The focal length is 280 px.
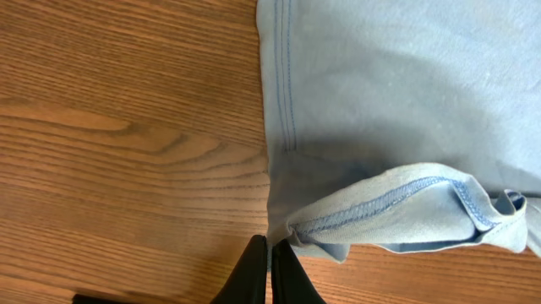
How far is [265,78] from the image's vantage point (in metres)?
0.184

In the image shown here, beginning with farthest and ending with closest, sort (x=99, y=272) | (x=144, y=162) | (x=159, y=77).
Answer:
(x=99, y=272) → (x=144, y=162) → (x=159, y=77)

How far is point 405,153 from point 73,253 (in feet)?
1.021

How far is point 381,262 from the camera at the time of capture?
0.807ft

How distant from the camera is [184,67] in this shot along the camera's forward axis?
187 millimetres

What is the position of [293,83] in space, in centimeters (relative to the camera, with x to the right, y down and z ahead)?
(1.5, -4.7, 18.4)

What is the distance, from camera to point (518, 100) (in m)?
0.181

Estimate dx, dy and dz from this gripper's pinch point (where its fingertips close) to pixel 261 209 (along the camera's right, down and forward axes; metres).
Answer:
(-0.007, 0.013, 0.135)

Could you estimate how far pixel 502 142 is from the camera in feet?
0.629

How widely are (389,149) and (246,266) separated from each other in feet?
0.523

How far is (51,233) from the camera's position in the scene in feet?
0.835

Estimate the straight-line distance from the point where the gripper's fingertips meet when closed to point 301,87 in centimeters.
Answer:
12.1

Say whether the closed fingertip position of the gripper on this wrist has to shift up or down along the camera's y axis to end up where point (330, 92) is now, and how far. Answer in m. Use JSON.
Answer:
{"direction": "up", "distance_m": 0.074}

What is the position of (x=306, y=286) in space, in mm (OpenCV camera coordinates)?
(8, 30, 62)

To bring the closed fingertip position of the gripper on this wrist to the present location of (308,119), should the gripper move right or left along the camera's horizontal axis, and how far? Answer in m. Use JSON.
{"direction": "right", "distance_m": 0.027}

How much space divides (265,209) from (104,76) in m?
0.156

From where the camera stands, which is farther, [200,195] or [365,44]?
[200,195]

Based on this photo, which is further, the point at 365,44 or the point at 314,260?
the point at 314,260

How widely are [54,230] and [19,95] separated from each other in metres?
0.127

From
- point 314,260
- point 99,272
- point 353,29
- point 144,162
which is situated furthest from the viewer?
point 99,272

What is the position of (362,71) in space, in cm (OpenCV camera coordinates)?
(5.9, -5.3, 17.8)

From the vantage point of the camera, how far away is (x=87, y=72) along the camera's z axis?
0.631 feet

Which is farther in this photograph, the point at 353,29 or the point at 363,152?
the point at 363,152

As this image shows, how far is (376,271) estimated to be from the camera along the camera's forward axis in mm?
251

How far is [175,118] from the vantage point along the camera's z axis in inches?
7.97

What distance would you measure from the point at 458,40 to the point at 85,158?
0.921 ft

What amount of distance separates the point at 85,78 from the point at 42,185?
0.110 meters
